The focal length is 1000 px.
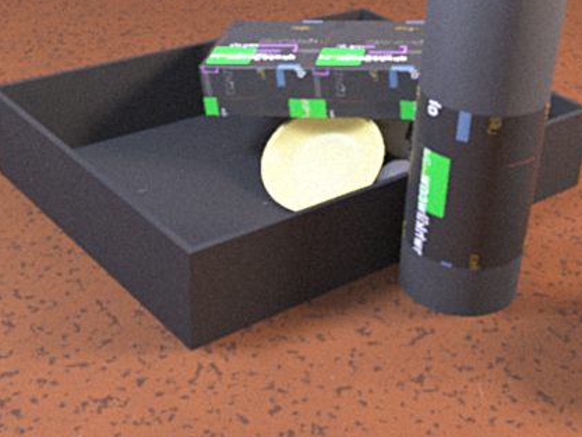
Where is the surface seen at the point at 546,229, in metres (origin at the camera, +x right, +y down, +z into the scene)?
(0.208, 0.009, 0.799)

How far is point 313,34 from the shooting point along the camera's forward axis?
0.86 m

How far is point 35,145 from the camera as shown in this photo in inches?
30.29

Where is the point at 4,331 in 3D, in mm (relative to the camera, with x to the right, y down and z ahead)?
(-185, 73, 668)

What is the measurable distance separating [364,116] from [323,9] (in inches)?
18.56

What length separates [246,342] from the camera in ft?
2.17

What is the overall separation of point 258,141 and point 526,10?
1.237ft

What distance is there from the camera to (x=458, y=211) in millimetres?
652

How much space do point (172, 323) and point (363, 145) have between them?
25.0cm

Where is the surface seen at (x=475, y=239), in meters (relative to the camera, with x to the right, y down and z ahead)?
(0.123, 0.014, 0.660)

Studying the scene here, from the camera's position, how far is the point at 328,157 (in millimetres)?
836

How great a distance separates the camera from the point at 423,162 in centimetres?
65.7

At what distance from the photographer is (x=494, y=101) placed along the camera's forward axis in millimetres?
609

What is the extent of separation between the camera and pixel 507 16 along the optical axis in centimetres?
58.1

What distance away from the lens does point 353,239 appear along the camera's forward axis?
0.71 meters
